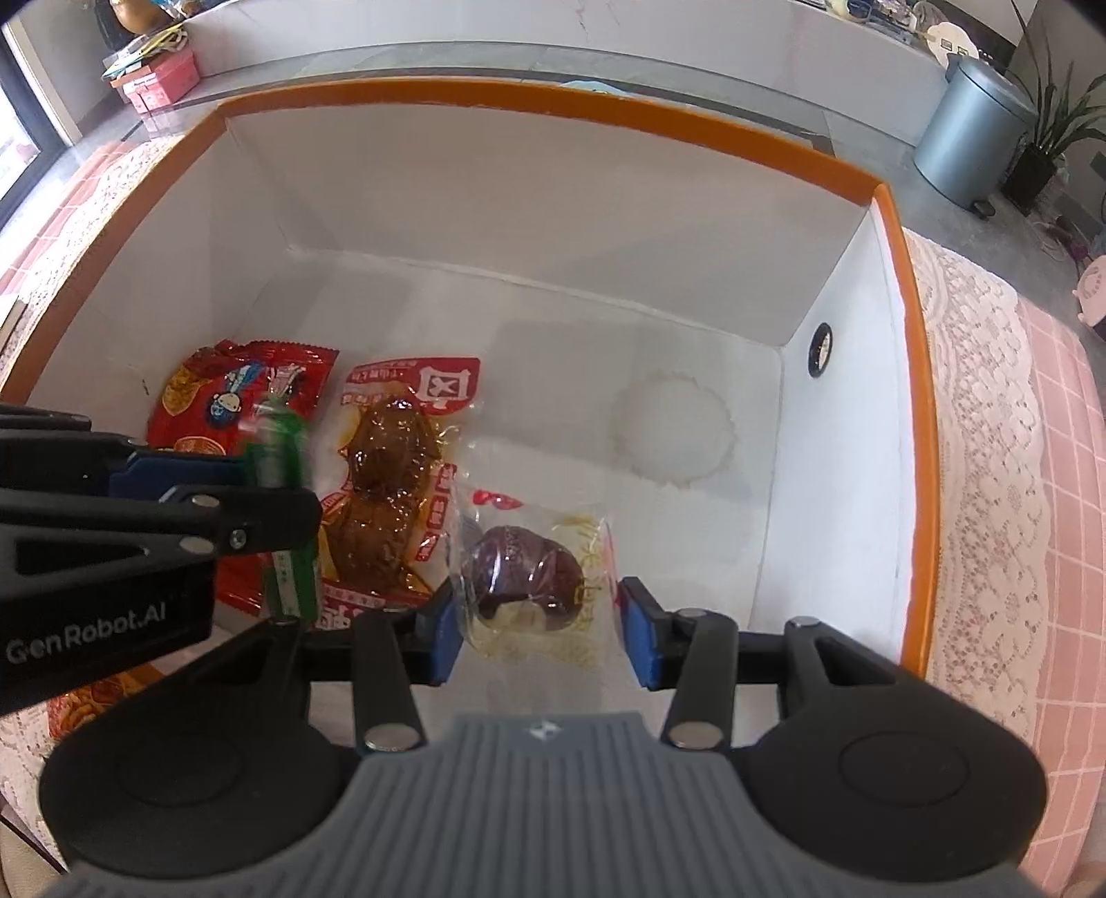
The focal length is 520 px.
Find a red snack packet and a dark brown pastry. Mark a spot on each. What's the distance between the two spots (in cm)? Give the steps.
Red snack packet: at (216, 387), depth: about 20.3 cm
Dark brown pastry: at (512, 566), depth: about 12.5 cm
Gap in the image plane: about 15.6 cm
Depth gap = 20.3 - 12.5 = 7.8 cm
Total distance = sqrt(gap in the image plane^2 + depth gap^2) = sqrt(15.6^2 + 7.8^2) = 17.4 cm
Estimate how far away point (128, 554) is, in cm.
7.5
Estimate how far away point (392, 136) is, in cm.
17.6
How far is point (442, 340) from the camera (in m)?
0.240
